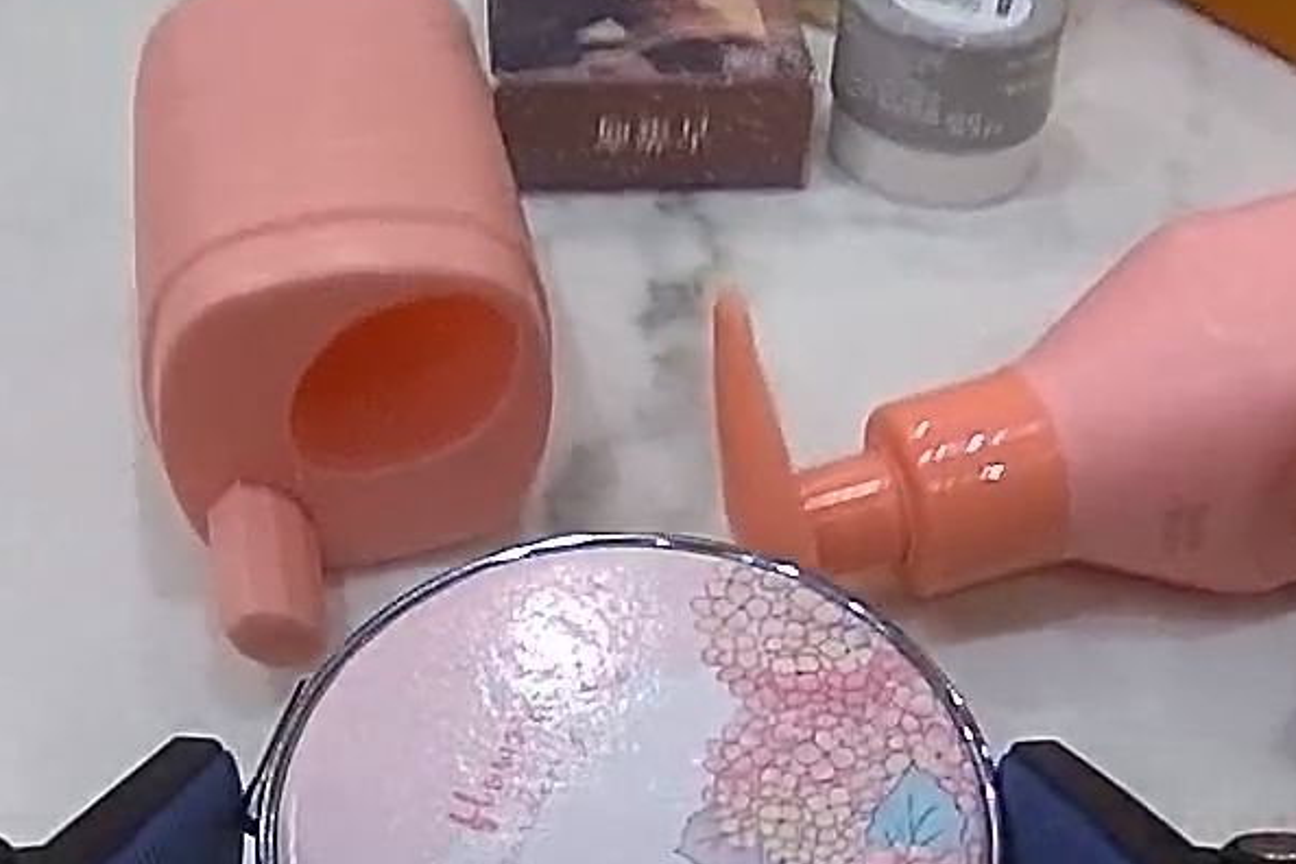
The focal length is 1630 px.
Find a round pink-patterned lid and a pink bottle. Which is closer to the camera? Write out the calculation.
Round pink-patterned lid: pixel (629, 841), depth ≈ 13.9 cm
Pink bottle: pixel (339, 280), depth ≈ 18.6 cm
Compare the depths: 13.9 < 18.6
Answer: round pink-patterned lid
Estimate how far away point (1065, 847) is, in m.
0.125
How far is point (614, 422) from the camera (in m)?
0.243
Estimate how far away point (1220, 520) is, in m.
0.203
